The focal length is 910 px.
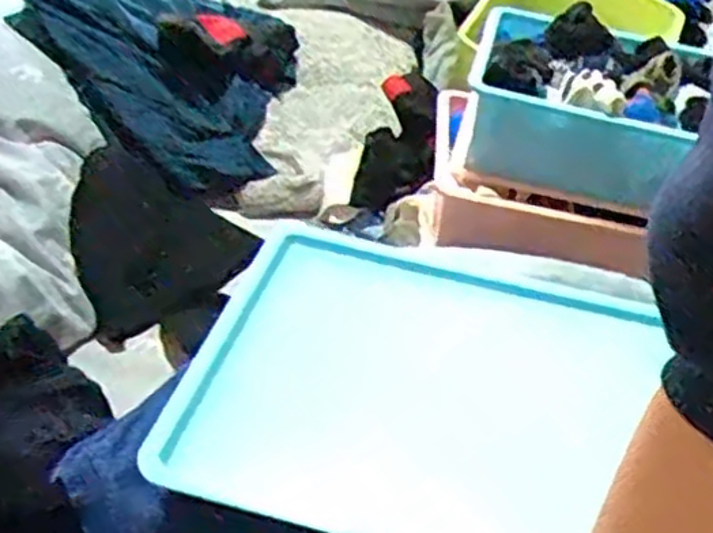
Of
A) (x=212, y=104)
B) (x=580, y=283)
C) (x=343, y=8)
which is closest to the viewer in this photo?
(x=580, y=283)

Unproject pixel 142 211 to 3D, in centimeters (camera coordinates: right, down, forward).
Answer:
(-21.1, -5.4, 91.6)

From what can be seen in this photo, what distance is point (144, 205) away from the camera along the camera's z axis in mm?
921

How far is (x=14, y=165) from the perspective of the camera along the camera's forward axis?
34.24 inches

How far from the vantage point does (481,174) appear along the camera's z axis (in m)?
0.76

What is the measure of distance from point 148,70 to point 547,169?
439 mm

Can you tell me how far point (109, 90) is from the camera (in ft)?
3.08

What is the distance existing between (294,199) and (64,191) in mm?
251

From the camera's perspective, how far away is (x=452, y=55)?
1.10 metres

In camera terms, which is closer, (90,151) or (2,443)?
(2,443)

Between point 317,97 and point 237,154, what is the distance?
163 millimetres

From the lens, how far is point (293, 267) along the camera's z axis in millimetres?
604

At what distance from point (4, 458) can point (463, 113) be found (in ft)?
1.65

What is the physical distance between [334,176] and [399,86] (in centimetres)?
14.5

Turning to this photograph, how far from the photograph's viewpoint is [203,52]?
1.02 meters

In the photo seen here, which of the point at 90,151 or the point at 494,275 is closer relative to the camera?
the point at 494,275

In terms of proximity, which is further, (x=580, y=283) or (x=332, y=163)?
(x=332, y=163)

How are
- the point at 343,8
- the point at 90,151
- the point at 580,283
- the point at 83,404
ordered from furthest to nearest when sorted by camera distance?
the point at 343,8
the point at 90,151
the point at 83,404
the point at 580,283

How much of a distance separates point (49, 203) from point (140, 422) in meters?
0.33

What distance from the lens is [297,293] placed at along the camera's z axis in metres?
0.62

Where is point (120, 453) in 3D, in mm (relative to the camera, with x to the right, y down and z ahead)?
(-147, 117, 575)

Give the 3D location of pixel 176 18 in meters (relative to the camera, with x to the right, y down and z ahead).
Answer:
(-0.193, -0.267, 0.996)

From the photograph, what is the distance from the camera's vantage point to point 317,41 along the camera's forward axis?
1.15 m
